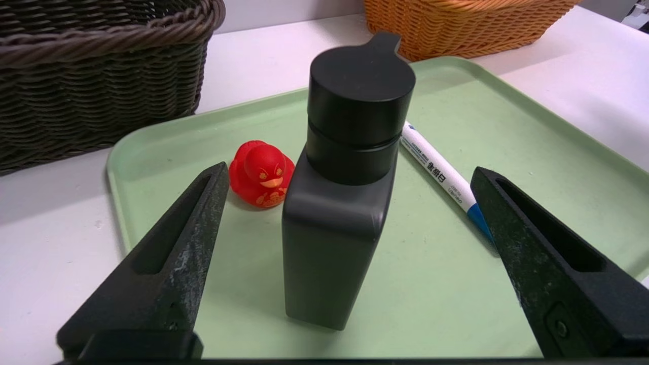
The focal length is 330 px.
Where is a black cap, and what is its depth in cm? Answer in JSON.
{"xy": [361, 85], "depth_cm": 8.9}
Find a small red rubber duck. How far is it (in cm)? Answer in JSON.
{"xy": [260, 171], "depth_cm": 20.5}
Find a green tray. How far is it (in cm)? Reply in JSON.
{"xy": [438, 309], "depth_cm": 19.1}
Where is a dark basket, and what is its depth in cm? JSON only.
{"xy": [102, 57], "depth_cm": 17.8}
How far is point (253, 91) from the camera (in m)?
0.327
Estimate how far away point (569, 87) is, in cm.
38.8
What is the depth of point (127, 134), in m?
0.252
